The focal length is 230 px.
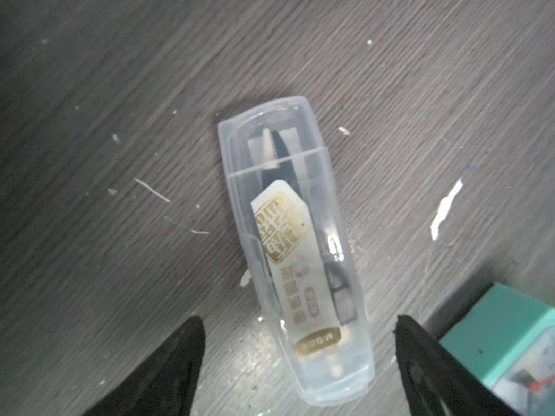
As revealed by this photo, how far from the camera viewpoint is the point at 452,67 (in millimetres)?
116

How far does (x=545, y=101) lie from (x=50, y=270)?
10.52 inches

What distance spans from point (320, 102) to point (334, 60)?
20 millimetres

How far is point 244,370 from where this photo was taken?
0.118 metres

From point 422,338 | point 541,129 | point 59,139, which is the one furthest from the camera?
point 541,129

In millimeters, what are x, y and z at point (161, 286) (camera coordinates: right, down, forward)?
(-52, 33, 110)

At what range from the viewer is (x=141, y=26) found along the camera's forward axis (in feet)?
0.324

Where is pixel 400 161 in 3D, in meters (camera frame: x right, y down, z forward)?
(0.065, -0.023, 0.118)

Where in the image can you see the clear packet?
(298,252)

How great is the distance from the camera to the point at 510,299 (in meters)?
0.119

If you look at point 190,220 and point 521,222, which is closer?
point 190,220

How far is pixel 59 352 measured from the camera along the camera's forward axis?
10.8 cm

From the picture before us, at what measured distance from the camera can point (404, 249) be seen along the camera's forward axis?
12.3 cm

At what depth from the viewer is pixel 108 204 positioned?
0.104 metres

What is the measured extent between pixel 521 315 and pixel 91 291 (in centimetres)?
20.5

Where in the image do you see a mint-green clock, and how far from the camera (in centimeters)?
[518,345], 10.5 centimeters

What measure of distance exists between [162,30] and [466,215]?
175mm

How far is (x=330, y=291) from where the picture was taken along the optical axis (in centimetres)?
9.8

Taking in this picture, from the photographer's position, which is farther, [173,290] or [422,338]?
[173,290]
